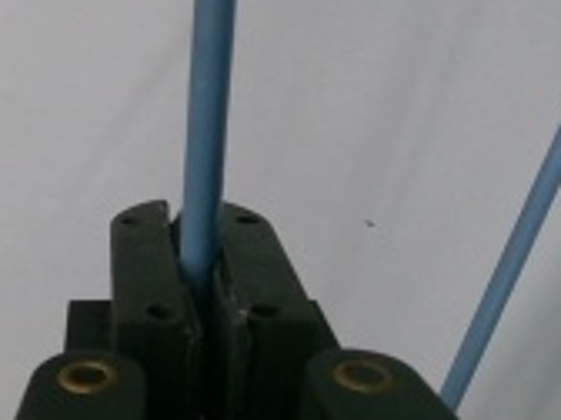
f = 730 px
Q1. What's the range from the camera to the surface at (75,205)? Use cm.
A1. Approx. 26.9 centimeters.

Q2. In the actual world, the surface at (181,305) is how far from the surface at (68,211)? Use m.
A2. Approx. 0.201 meters.

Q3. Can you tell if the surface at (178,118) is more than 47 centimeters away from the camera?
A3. No.

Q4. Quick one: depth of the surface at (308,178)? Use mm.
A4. Approx. 242 millimeters.

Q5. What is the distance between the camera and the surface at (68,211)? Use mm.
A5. Approx. 269 millimeters.

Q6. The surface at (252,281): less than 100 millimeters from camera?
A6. Yes.

